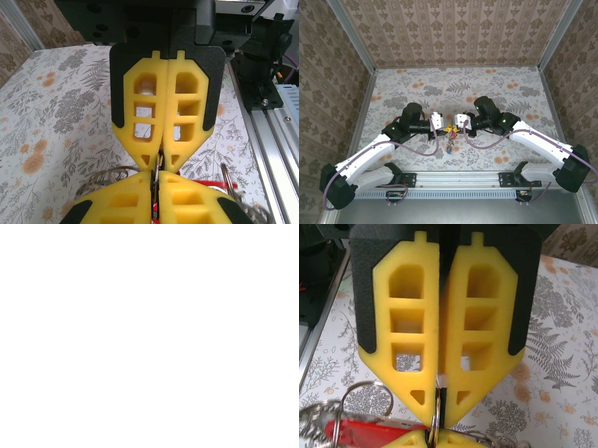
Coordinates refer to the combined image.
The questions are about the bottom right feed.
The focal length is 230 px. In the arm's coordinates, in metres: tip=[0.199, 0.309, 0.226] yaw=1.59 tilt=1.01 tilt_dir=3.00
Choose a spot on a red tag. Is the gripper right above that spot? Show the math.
Red tag: at (375, 430)
Spot straight below the gripper: (430, 442)
Error right in the picture ~ -0.022 m
Error up in the picture ~ 0.006 m
Picture right, in the arm's axes = (cos(yaw), sin(yaw)) = (cos(1.59), sin(1.59)) = (-0.019, 1.000)
Picture up, in the arm's axes = (-sin(yaw), cos(yaw)) = (-1.000, -0.019)
Move = error right * picture right + error up * picture up = -0.022 * (-0.019, 1.000) + 0.006 * (-1.000, -0.019) = (-0.006, -0.022) m
Target = tip + move = (0.199, 0.309) + (-0.006, -0.022) = (0.193, 0.287) m
Length of the move = sqrt((-0.006)**2 + (-0.022)**2) = 0.023 m
Lined up (within 0.02 m)? 0.023 >= 0.02, so no
